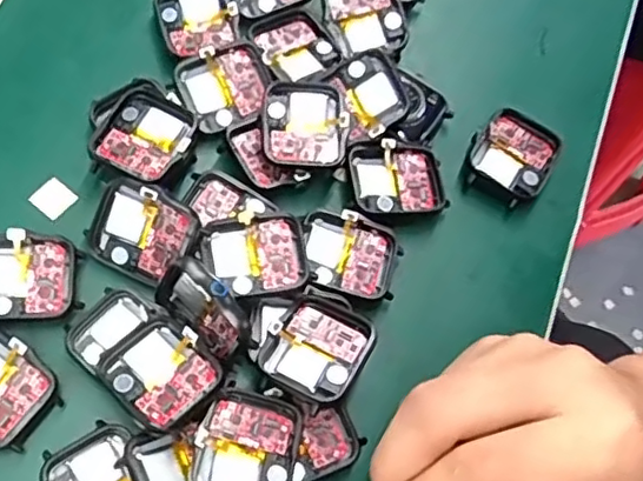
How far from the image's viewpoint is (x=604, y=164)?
3.317 ft

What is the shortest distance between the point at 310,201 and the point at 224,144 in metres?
0.047

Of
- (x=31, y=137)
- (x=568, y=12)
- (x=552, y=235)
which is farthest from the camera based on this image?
(x=568, y=12)

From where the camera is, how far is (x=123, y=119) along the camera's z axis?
0.293 meters

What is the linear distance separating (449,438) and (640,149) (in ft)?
2.888

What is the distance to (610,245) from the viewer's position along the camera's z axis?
1.202 metres

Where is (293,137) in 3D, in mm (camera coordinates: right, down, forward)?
(-13, -45, 307)

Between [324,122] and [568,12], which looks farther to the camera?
[568,12]

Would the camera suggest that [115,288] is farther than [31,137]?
No

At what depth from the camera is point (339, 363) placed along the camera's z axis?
25.9cm

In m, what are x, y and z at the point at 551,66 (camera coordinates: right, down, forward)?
(0.114, -0.086, 0.368)

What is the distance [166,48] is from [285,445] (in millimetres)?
194

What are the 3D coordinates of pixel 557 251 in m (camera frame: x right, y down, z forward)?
(0.108, 0.006, 0.328)

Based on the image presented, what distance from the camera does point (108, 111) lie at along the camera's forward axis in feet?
0.980

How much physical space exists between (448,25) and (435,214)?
4.46 inches

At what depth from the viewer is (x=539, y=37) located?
0.378 meters

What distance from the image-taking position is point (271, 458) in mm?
245

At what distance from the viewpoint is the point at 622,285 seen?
119.9 cm

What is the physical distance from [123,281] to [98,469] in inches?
3.08

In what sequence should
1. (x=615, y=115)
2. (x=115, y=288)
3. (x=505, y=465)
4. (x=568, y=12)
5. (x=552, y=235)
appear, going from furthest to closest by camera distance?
(x=615, y=115)
(x=568, y=12)
(x=552, y=235)
(x=115, y=288)
(x=505, y=465)

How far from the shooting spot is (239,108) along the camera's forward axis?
32.2 cm

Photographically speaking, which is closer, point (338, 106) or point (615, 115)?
point (338, 106)

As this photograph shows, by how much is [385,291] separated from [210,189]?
0.088 m
